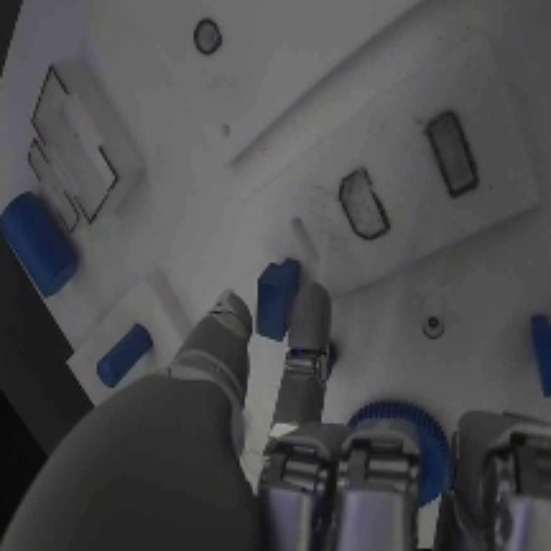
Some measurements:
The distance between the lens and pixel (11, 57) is 0.19 m.
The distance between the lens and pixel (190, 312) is 0.20 m.
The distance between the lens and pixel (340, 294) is 0.15 m.
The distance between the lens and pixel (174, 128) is 0.17 m.
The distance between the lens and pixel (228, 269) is 0.18 m.
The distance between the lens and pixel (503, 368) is 0.14 m.
